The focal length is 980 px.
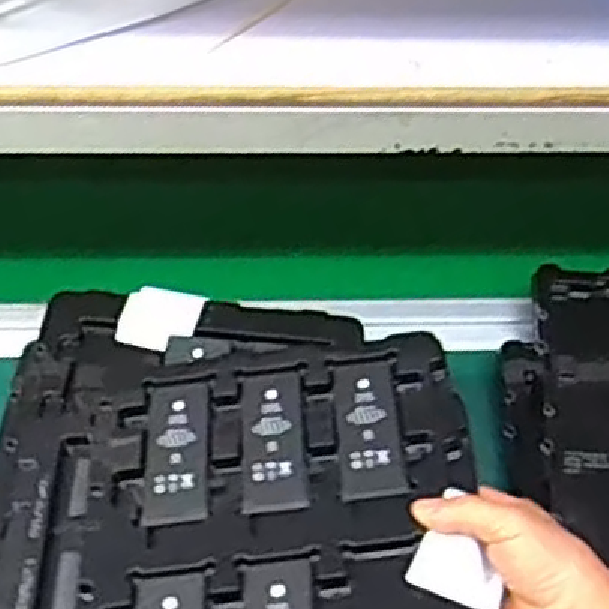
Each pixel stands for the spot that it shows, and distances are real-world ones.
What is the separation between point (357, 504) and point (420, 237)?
380 millimetres

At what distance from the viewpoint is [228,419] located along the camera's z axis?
610mm

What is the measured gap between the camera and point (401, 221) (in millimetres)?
895

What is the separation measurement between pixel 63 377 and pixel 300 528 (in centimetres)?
20.7

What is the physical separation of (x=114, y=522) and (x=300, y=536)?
4.21 inches

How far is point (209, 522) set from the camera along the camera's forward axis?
56.7 cm

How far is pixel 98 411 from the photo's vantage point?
63.1cm

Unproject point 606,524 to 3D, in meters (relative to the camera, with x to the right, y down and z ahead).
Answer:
(0.191, 0.139, 0.613)

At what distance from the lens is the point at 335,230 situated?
922mm

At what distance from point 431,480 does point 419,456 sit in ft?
0.058

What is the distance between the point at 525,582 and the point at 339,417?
0.495 ft

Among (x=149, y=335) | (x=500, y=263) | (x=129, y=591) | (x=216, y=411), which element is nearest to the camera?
(x=129, y=591)

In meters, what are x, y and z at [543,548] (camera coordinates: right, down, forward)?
(0.124, 0.126, 0.506)

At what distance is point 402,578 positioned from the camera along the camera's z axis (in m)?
0.531

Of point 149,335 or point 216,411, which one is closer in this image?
point 216,411

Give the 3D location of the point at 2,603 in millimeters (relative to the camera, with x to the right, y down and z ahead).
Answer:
(-168, 167, 575)

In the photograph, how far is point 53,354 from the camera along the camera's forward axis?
2.206 feet

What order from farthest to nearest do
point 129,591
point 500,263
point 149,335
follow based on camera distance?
point 500,263 → point 149,335 → point 129,591

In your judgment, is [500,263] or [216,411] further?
[500,263]

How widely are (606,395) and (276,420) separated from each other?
231 millimetres

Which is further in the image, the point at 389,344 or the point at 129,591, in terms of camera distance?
the point at 389,344

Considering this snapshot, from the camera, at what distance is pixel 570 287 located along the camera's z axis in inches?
27.69

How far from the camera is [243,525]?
0.563 m
